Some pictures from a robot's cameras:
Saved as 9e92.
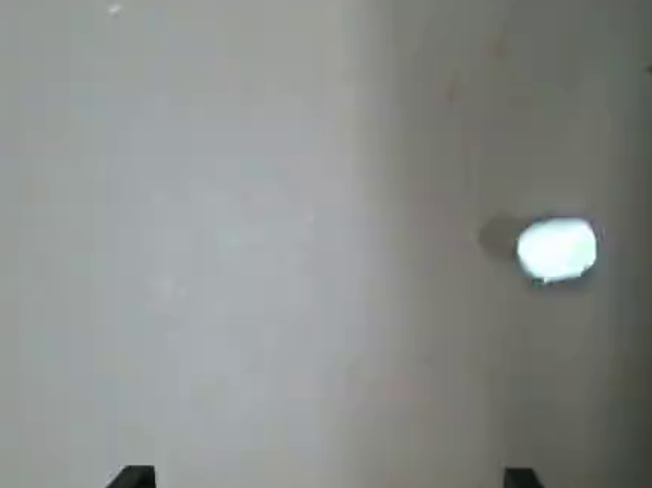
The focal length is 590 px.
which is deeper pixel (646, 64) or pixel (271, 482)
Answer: pixel (271, 482)
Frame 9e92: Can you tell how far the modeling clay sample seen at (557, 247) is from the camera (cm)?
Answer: 37.1
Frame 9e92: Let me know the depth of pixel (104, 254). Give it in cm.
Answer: 41.5
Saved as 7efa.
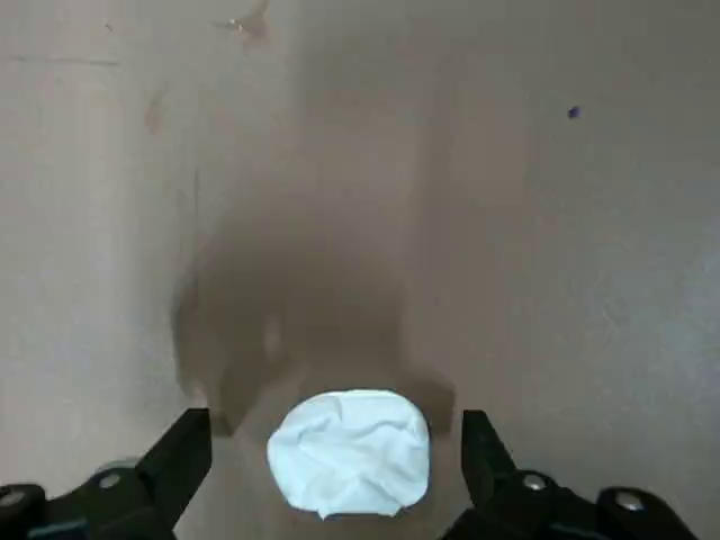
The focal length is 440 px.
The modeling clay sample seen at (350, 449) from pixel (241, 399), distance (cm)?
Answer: 4.2
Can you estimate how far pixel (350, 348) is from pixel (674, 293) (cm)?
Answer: 10.4
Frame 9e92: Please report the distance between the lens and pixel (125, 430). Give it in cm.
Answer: 44.5
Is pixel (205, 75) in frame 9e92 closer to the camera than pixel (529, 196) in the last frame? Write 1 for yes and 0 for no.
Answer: 0
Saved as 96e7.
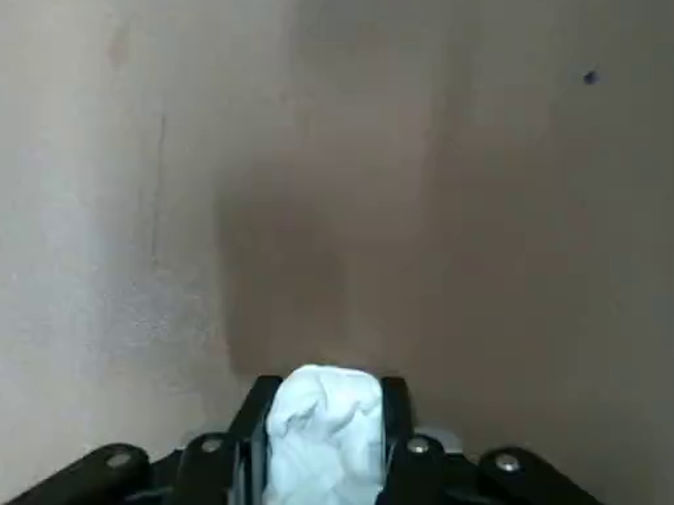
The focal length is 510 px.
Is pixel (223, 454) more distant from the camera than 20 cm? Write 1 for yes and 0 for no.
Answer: 0
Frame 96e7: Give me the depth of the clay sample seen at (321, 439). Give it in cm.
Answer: 14.0
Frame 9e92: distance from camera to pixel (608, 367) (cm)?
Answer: 40.3
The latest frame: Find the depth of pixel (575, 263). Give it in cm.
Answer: 14.1
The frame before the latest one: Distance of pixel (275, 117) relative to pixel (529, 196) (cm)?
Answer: 8.0
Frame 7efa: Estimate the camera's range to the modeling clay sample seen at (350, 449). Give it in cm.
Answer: 13.4
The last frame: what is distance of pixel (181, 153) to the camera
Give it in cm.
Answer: 14.1
